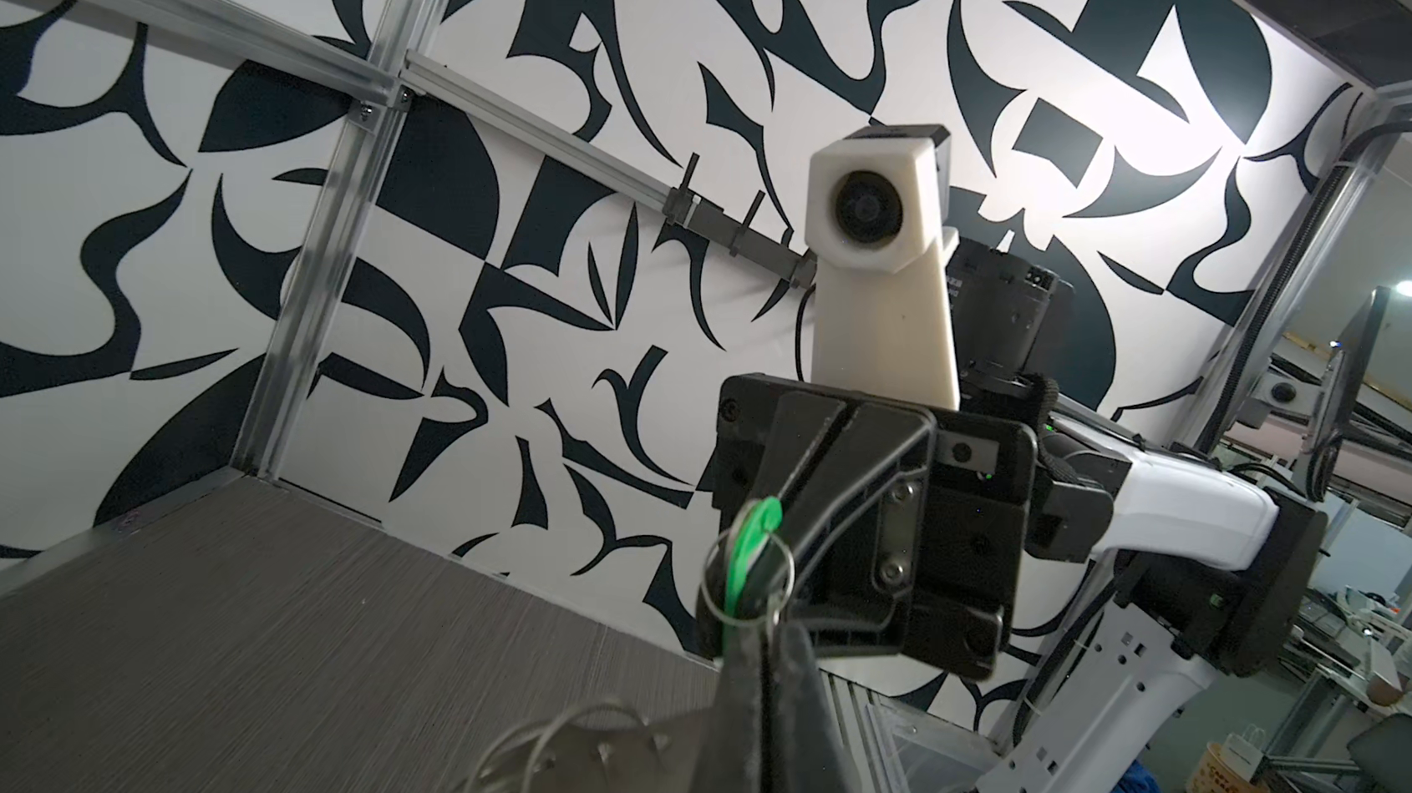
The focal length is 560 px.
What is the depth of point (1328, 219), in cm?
67.2
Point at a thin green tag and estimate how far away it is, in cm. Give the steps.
Pixel: (752, 548)
Edge pixels: (724, 592), (770, 495)
Span in the image = √((770 − 724)² + (592 − 495)²) = 107 px
Real span ≈ 2.1 cm
Distance = focal length × real span / span in the image = 560 × 2.1 / 107 = 11.0 cm
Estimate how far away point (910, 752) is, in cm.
70.0
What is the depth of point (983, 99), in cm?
64.7
